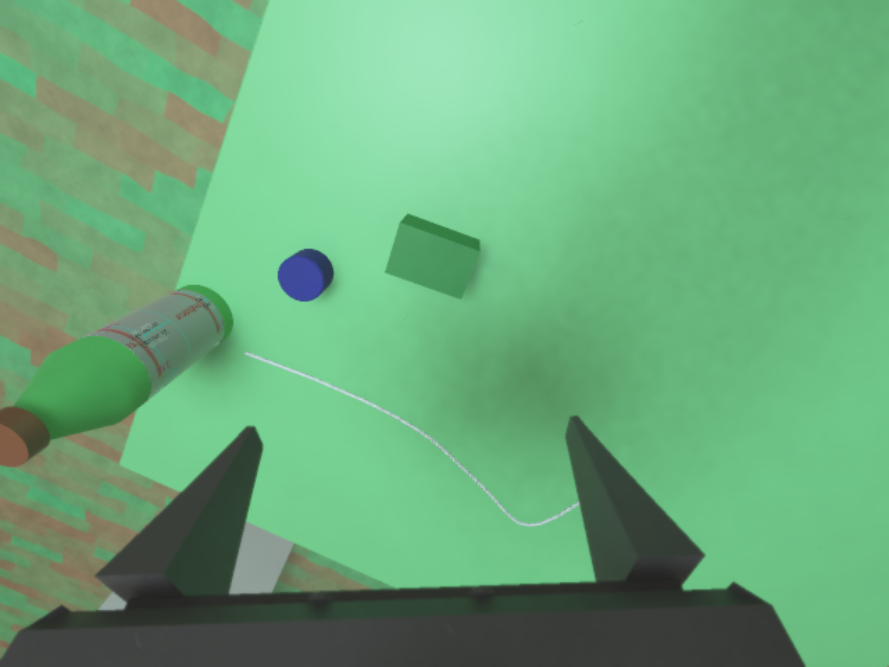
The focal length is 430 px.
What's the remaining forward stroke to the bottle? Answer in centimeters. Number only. 10.8
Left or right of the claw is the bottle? left
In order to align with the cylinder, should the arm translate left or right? left
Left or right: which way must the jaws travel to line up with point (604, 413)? right
